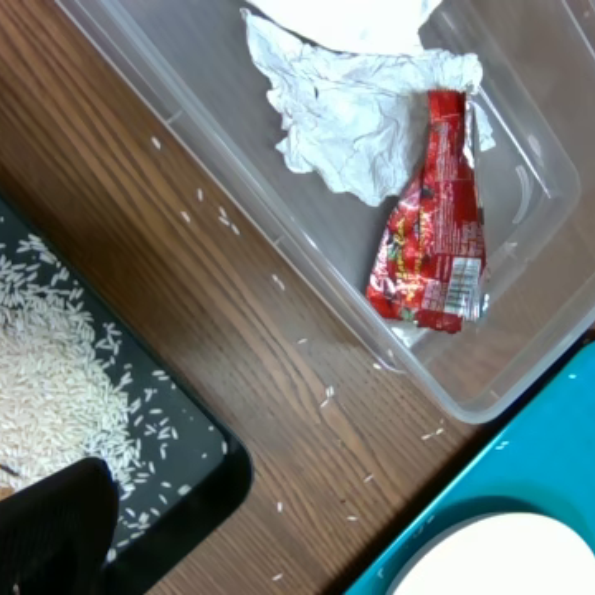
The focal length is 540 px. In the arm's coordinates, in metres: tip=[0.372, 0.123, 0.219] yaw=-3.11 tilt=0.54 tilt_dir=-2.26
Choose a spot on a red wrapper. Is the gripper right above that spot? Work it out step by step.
Red wrapper: at (437, 217)
Going straight down, the gripper lands at: (225, 335)
Error right in the image ≈ 0.116 m
Error up in the image ≈ 0.068 m
Image right, in the arm's axes = (cos(yaw), sin(yaw)) = (cos(-3.11), sin(-3.11)) = (-1.000, -0.032)
Image up, in the arm's axes = (-sin(yaw), cos(yaw)) = (0.032, -1.000)
Move = error right · image right + error up · image up = 0.116 · (-1.000, -0.032) + 0.068 · (0.032, -1.000) = (-0.114, -0.072) m
Goal = tip + move = (0.372, 0.123) + (-0.114, -0.072) = (0.258, 0.051) m
Length of the move = √((-0.114)² + (-0.072)²) = 0.135 m
Lined up (within 0.02 m)? 0.135 ≥ 0.02, so no
